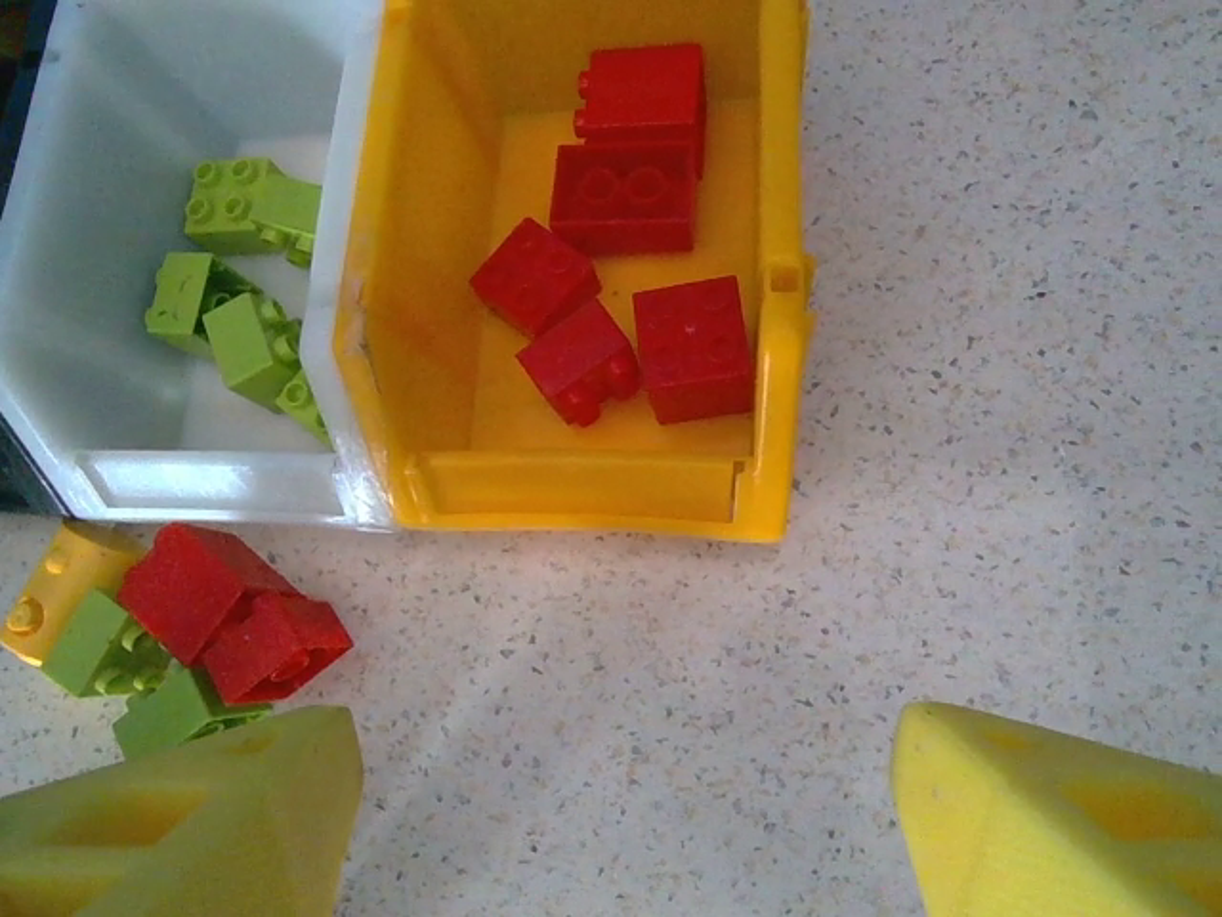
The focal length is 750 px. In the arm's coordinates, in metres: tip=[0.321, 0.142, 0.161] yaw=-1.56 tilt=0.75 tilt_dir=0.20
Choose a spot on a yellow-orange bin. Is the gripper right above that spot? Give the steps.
Yellow-orange bin: at (472, 104)
Spot straight below the gripper: (708, 703)
Error right in the picture ≈ -0.071 m
Error up in the picture ≈ 0.203 m
Picture right, in the arm's axes = (cos(yaw), sin(yaw)) = (cos(-1.56), sin(-1.56)) = (0.011, -1.000)
Picture up, in the arm's axes = (-sin(yaw), cos(yaw)) = (1.000, 0.011)
Move = error right · picture right + error up · picture up = -0.071 · (0.011, -1.000) + 0.203 · (1.000, 0.011) = (0.202, 0.073) m
New position = tip + move = (0.321, 0.142) + (0.202, 0.073) = (0.523, 0.215) m
Distance to move = √(0.202² + 0.073²) = 0.215 m
Lined up (within 0.02 m)? 0.215 ≥ 0.02, so no
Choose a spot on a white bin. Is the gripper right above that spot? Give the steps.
White bin: at (155, 86)
Spot straight below the gripper: (708, 703)
Error right in the picture ≈ -0.190 m
Error up in the picture ≈ 0.219 m
Picture right, in the arm's axes = (cos(yaw), sin(yaw)) = (cos(-1.56), sin(-1.56)) = (0.011, -1.000)
Picture up, in the arm's axes = (-sin(yaw), cos(yaw)) = (1.000, 0.011)
Move = error right · picture right + error up · picture up = -0.190 · (0.011, -1.000) + 0.219 · (1.000, 0.011) = (0.217, 0.192) m
New position = tip + move = (0.321, 0.142) + (0.217, 0.192) = (0.538, 0.334) m
Distance to move = √(0.217² + 0.192²) = 0.290 m
Lined up (within 0.02 m)? 0.290 ≥ 0.02, so no
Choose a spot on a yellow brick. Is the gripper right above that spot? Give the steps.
Yellow brick: at (90, 554)
Spot straight below the gripper: (708, 703)
Error right in the picture ≈ -0.208 m
Error up in the picture ≈ 0.049 m
Picture right, in the arm's axes = (cos(yaw), sin(yaw)) = (cos(-1.56), sin(-1.56)) = (0.011, -1.000)
Picture up, in the arm's axes = (-sin(yaw), cos(yaw)) = (1.000, 0.011)
Move = error right · picture right + error up · picture up = -0.208 · (0.011, -1.000) + 0.049 · (1.000, 0.011) = (0.047, 0.209) m
New position = tip + move = (0.321, 0.142) + (0.047, 0.209) = (0.368, 0.351) m
Distance to move = √(0.047² + 0.209²) = 0.214 m
Lined up (within 0.02 m)? 0.214 ≥ 0.02, so no
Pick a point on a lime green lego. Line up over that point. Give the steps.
Lime green lego: at (104, 654)
Spot straight below the gripper: (708, 703)
Error right in the picture ≈ -0.194 m
Error up in the picture ≈ 0.016 m
Picture right, in the arm's axes = (cos(yaw), sin(yaw)) = (cos(-1.56), sin(-1.56)) = (0.011, -1.000)
Picture up, in the arm's axes = (-sin(yaw), cos(yaw)) = (1.000, 0.011)
Move = error right · picture right + error up · picture up = -0.194 · (0.011, -1.000) + 0.016 · (1.000, 0.011) = (0.014, 0.194) m
New position = tip + move = (0.321, 0.142) + (0.014, 0.194) = (0.335, 0.336) m
Distance to move = √(0.014² + 0.194²) = 0.195 m
Lined up before the move (within 0.02 m)? 0.195 ≥ 0.02, so no
